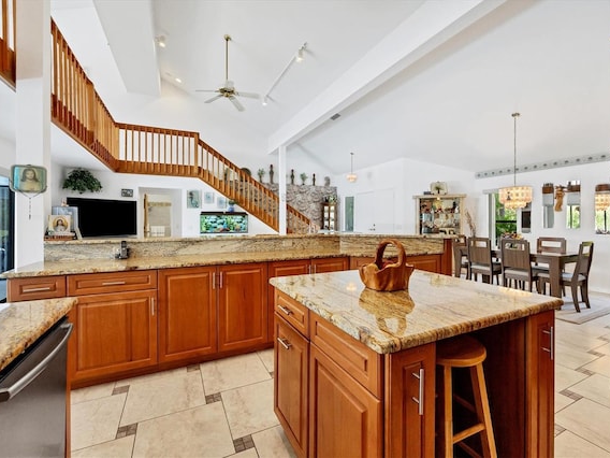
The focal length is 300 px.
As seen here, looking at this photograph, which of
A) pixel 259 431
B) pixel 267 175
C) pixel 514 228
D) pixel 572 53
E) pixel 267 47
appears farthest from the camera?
pixel 267 175

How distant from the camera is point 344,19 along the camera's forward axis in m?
3.77

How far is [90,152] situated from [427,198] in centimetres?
695

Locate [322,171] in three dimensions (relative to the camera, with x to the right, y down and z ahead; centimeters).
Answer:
(60, -188, 999)

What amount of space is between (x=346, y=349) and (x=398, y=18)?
12.5 ft

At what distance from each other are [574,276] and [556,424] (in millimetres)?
2934

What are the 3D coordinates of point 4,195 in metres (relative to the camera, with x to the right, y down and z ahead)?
(-4.44, -0.50, 4.69)

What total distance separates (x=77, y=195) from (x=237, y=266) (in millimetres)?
5703

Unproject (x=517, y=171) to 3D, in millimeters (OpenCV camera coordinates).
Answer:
(4588, -1239, 6414)

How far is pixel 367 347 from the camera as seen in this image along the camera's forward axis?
97cm

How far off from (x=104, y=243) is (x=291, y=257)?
1.70 meters

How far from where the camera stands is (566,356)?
8.88 ft

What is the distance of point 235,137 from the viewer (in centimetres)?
856

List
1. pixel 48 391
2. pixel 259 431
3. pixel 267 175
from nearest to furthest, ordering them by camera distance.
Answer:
pixel 48 391, pixel 259 431, pixel 267 175

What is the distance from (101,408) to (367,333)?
2.13m

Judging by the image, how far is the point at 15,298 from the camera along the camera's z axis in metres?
2.11

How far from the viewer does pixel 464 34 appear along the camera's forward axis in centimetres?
364

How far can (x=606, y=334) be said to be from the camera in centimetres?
313

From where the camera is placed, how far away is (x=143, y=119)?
24.6ft

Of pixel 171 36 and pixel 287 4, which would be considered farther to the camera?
pixel 171 36

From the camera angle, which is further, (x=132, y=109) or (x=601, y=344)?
(x=132, y=109)

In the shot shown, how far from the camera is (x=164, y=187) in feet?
23.9

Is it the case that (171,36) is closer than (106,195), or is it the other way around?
(171,36)
